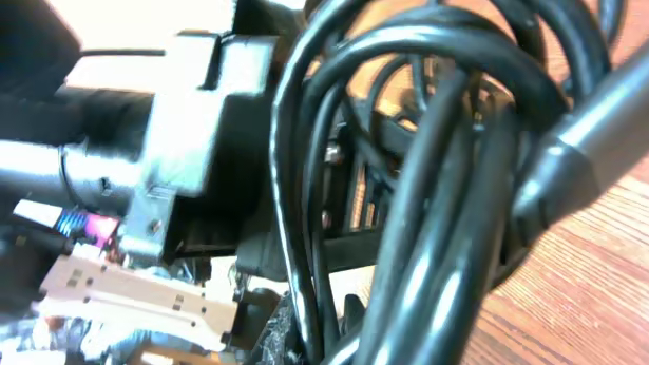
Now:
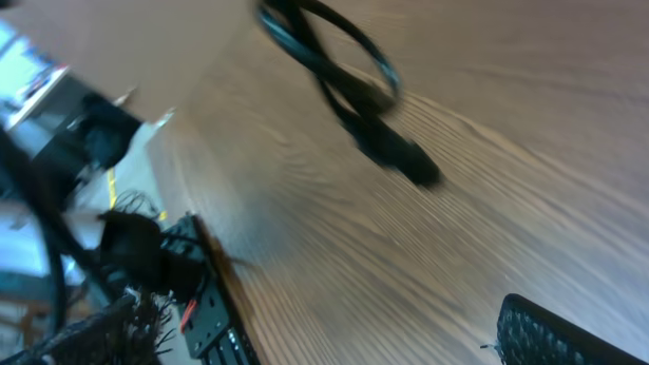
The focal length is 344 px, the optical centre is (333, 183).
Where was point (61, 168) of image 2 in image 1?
hidden
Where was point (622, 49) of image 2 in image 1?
out of view
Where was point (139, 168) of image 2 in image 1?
hidden
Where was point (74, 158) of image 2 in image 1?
hidden
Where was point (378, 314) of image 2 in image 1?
out of view
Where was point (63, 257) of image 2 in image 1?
moved
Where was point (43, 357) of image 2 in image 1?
on the gripper
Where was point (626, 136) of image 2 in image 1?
out of view
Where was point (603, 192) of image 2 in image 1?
out of view
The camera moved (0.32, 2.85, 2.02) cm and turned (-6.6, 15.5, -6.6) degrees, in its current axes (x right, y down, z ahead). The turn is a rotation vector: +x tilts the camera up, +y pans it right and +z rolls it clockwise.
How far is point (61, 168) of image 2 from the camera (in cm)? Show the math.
In image 1: hidden, so can't triangulate
Depth ≈ 304.8 cm
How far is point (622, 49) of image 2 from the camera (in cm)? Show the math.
In image 1: out of view, so can't triangulate
Depth ≈ 33.8 cm
